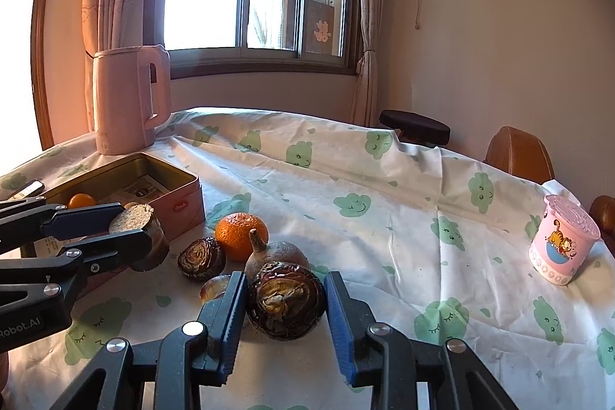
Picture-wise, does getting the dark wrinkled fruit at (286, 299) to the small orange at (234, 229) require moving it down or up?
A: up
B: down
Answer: A
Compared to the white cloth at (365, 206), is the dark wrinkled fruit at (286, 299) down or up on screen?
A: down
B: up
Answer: A
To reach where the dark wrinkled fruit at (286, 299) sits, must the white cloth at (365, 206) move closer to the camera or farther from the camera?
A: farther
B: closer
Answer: B
